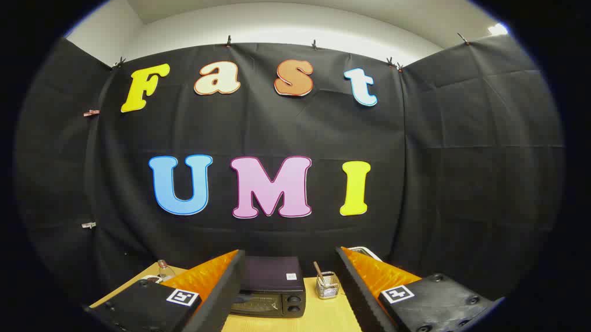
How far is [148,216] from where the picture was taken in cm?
70.6

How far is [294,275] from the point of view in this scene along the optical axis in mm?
488

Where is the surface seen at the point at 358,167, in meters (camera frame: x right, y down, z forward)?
(0.313, 0.009, 0.914)

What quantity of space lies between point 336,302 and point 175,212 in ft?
2.696

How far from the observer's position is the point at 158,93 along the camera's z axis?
0.758 metres

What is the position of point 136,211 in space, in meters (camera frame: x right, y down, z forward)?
(-0.808, 0.259, 0.692)

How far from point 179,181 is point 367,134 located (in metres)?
0.966

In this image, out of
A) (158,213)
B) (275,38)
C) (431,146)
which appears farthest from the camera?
(275,38)

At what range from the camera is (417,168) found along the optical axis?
904mm

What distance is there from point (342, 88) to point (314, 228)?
83.5cm

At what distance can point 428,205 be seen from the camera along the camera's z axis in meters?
0.812

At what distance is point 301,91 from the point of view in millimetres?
891

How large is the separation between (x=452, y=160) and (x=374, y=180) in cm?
44.1

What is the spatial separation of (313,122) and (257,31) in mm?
819

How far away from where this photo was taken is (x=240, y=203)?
80.0 cm

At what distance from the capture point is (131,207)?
68.6 centimetres

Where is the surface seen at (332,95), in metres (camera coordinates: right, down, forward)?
(0.190, -0.422, 0.914)

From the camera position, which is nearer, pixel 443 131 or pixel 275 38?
pixel 443 131

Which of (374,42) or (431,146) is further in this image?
(374,42)

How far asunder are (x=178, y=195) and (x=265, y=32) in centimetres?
118.4

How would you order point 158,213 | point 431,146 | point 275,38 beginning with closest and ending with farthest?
point 158,213 < point 431,146 < point 275,38

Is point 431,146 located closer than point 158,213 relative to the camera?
No

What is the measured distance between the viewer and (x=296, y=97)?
887 millimetres
